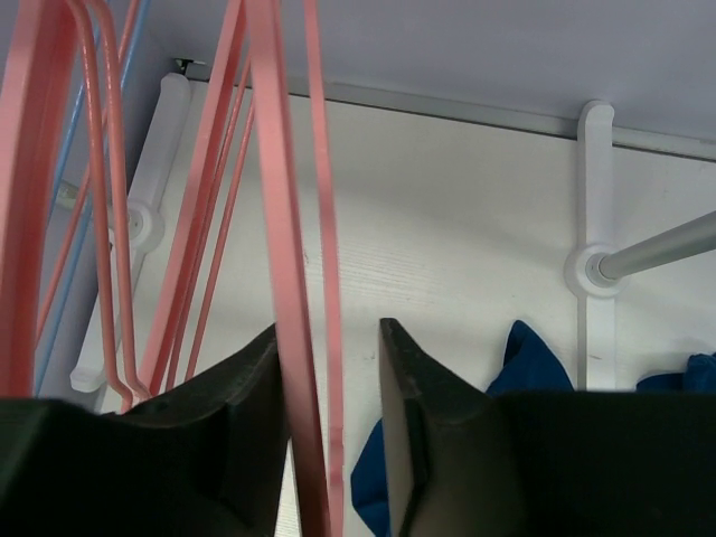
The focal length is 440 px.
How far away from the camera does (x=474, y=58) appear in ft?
1.461

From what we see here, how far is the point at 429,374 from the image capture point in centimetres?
9.3

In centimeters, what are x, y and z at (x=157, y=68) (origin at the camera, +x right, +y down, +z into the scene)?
(-24.0, -25.2, 52.8)

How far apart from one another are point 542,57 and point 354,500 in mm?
482

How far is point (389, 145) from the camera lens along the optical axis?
20.10 inches

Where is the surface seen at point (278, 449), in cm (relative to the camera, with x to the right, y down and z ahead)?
(-1.8, 4.1, 10.4)

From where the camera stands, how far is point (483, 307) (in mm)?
473

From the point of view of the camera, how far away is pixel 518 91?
48.0 centimetres

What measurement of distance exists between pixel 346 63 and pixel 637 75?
0.298 metres

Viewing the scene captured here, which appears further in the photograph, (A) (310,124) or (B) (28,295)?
(A) (310,124)

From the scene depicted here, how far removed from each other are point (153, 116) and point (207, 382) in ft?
1.706

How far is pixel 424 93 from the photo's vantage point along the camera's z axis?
518mm

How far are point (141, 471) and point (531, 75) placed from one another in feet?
1.678

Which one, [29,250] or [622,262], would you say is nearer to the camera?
[29,250]

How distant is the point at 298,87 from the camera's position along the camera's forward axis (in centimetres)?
52.9

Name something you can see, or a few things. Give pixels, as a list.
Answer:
- salmon-pink hanger (280,201)

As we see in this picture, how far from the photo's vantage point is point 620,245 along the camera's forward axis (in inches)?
18.54

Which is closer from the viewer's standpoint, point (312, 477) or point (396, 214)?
point (312, 477)
